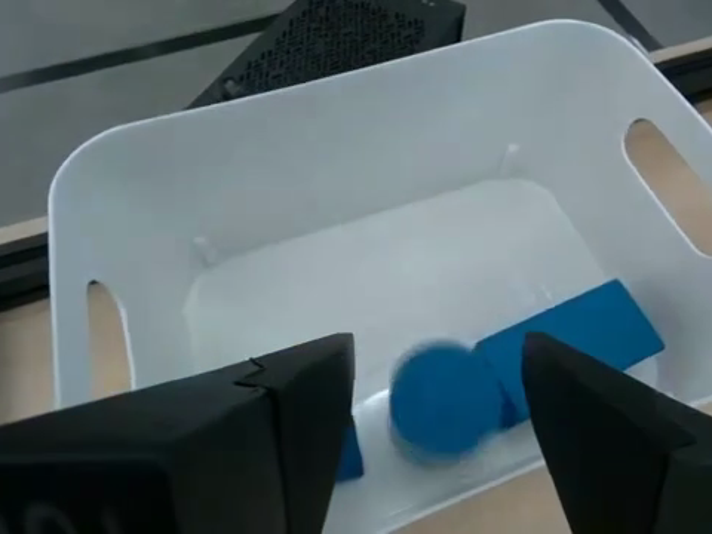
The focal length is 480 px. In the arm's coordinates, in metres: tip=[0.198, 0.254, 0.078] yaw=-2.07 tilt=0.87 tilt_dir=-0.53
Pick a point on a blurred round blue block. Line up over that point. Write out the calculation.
Blurred round blue block: at (436, 399)
Spot straight below the gripper: (428, 388)
Offset right in the image ≈ 0.002 m
Offset up in the image ≈ -0.004 m
Image right, in the arm's axes = (cos(yaw), sin(yaw)) = (cos(-2.07), sin(-2.07)) = (-0.479, -0.878)
Image up, in the arm's axes = (-sin(yaw), cos(yaw)) = (0.878, -0.479)
Move = offset right · image right + offset up · image up = 0.002 · (-0.479, -0.878) + (-0.004) · (0.878, -0.479) = (-0.004, 0.000) m
Target = tip + move = (0.198, 0.254) + (-0.004, 0.000) = (0.194, 0.254) m
Length of the move = √((-0.004)² + 0.000²) = 0.004 m
Lined up before the move (within 0.02 m)? 0.004 < 0.02, so yes
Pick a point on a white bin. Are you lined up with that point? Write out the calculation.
White bin: at (138, 178)
Spot straight below the gripper: (428, 388)
Offset right in the image ≈ -0.094 m
Offset up in the image ≈ 0.068 m
Image right, in the arm's axes = (cos(yaw), sin(yaw)) = (cos(-2.07), sin(-2.07)) = (-0.479, -0.878)
Image up, in the arm's axes = (-sin(yaw), cos(yaw)) = (0.878, -0.479)
Move = offset right · image right + offset up · image up = -0.094 · (-0.479, -0.878) + 0.068 · (0.878, -0.479) = (0.105, 0.050) m
Target = tip + move = (0.198, 0.254) + (0.105, 0.050) = (0.303, 0.304) m
Length of the move = √(0.105² + 0.050²) = 0.116 m
Lined up (within 0.02 m)? 0.116 ≥ 0.02, so no
